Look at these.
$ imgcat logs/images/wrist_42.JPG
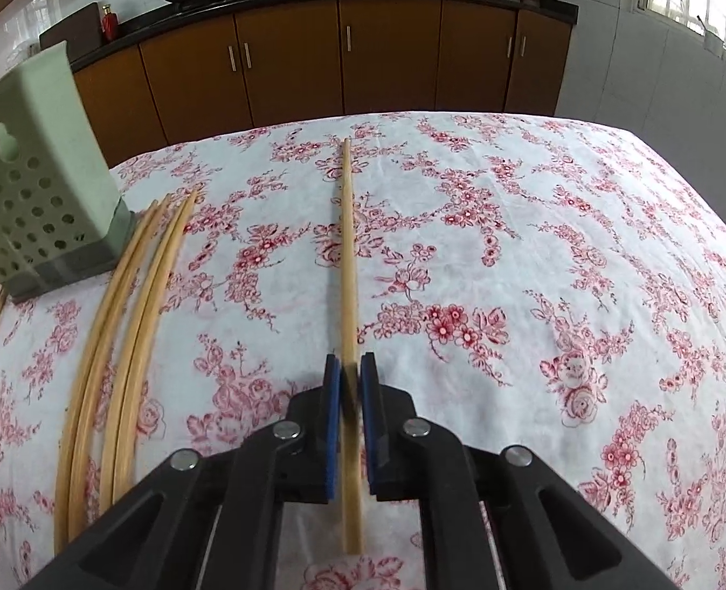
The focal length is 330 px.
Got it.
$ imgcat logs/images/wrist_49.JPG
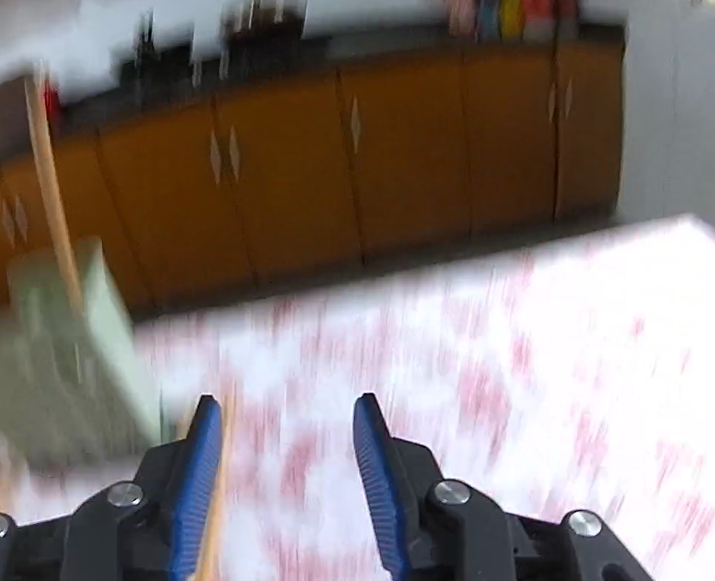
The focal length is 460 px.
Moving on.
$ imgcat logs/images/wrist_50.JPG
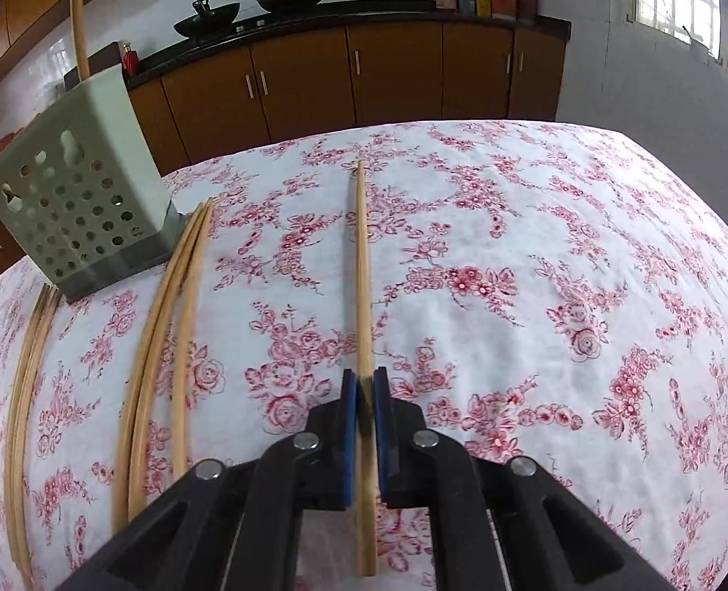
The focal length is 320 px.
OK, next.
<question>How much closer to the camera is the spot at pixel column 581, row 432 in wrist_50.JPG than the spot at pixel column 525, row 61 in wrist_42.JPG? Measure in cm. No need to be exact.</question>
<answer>100</answer>
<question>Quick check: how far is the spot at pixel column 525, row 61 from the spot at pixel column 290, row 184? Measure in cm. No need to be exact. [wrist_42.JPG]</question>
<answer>155</answer>
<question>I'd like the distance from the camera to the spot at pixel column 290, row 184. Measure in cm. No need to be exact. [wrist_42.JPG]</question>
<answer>21</answer>
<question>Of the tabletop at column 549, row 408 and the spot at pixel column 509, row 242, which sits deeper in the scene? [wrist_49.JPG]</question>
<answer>spot at pixel column 509, row 242</answer>
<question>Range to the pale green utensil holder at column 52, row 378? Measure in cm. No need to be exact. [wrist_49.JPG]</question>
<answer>22</answer>
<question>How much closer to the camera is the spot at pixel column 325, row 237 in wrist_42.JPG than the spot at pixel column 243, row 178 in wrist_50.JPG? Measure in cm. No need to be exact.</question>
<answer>8</answer>
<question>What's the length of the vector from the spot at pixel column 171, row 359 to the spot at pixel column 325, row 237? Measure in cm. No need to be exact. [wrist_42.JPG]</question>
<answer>10</answer>
